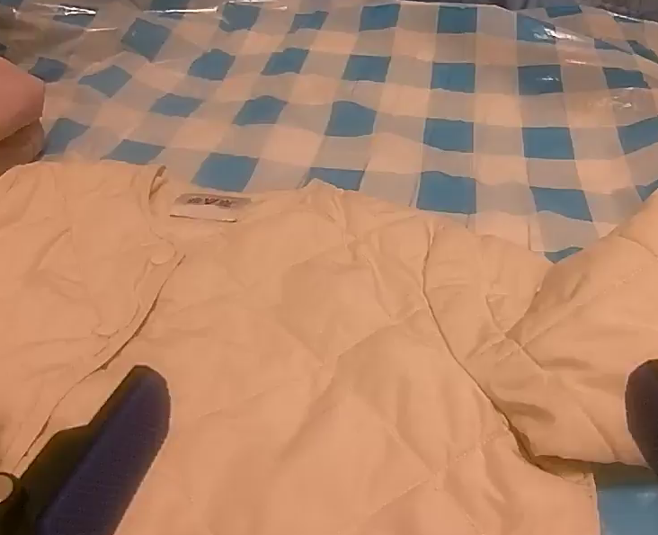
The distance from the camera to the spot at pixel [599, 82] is 62.4 cm.
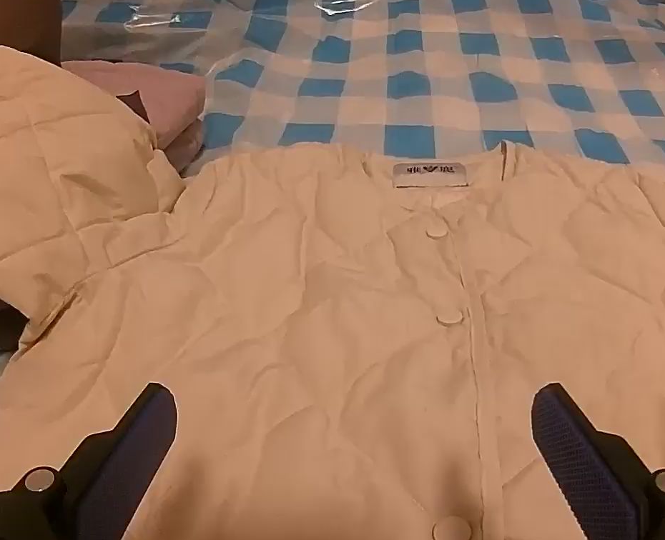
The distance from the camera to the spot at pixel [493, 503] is 15.4 cm.
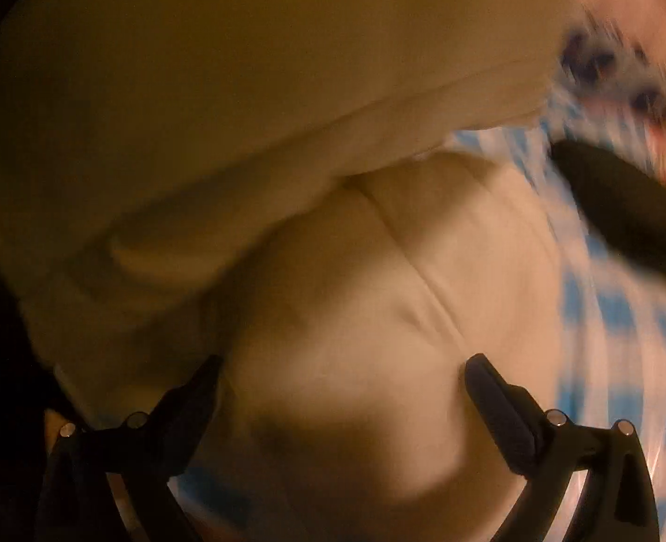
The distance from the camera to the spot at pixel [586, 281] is 22.8 cm.
